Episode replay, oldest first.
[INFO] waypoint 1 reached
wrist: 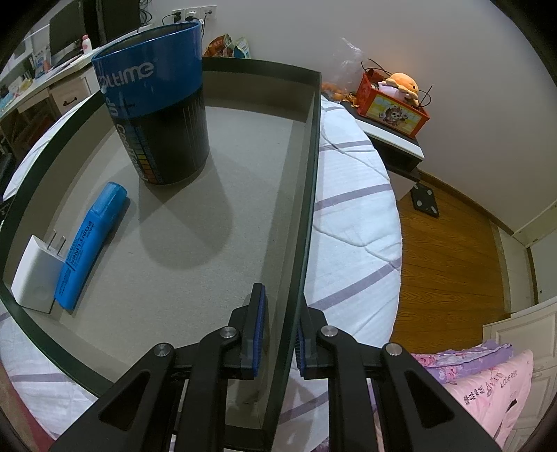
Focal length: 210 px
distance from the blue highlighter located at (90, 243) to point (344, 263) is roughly 189 mm
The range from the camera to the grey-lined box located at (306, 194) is 111 mm.
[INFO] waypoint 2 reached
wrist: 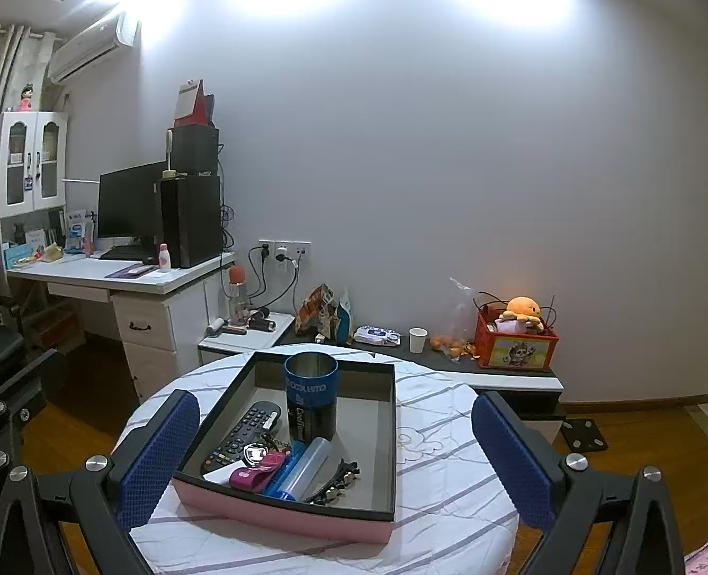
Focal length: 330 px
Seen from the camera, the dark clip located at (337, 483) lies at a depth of 330 mm.
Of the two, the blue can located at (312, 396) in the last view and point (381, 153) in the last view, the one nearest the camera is the blue can located at (312, 396) in the last view.
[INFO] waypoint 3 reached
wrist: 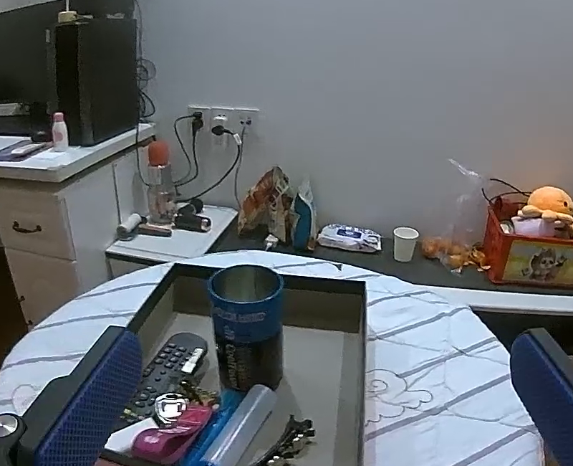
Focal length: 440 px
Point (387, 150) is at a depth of 1345 mm.
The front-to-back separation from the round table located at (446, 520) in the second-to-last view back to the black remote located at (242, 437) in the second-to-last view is 100 mm.
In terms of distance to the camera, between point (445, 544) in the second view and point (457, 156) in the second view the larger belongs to point (457, 156) in the second view.
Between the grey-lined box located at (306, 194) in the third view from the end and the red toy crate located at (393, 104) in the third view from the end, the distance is 978 mm.
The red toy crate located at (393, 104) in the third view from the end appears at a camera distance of 712 mm.
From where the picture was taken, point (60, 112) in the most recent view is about 1128 mm away.
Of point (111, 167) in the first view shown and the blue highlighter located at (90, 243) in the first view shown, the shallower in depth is the blue highlighter located at (90, 243) in the first view shown.
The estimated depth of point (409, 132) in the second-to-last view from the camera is 1242 mm.
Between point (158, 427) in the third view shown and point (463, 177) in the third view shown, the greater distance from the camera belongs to point (463, 177) in the third view shown.
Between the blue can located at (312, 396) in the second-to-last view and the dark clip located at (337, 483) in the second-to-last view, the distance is 111 mm.
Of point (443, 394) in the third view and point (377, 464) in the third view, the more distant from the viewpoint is point (443, 394) in the third view.
